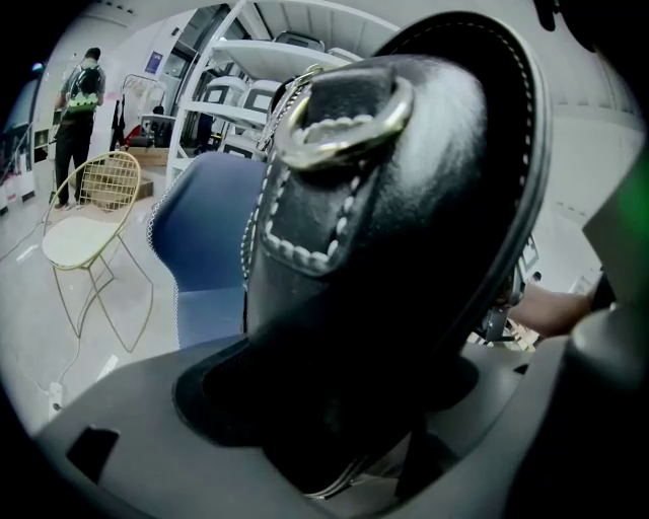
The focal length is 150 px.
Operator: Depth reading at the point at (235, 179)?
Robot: 33.7 cm
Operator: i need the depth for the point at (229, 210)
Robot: 35.1 cm
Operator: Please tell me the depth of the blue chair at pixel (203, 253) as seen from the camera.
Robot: 35.1 cm
